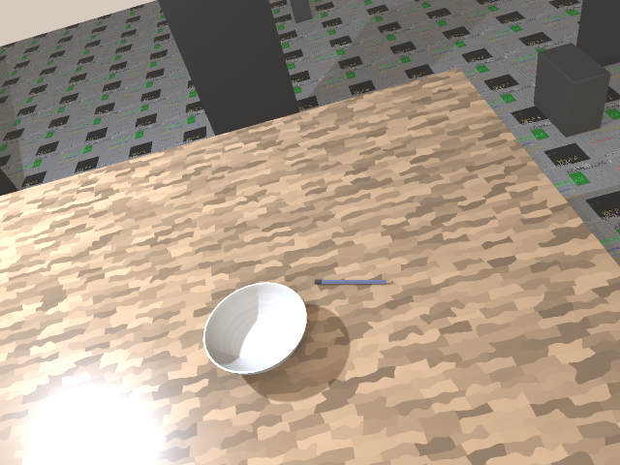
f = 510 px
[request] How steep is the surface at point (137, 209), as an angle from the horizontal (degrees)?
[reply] 0 degrees
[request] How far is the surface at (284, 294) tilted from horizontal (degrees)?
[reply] 63 degrees
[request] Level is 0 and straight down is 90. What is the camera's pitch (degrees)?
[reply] 43 degrees
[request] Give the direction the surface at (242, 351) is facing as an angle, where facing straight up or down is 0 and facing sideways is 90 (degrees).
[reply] 7 degrees
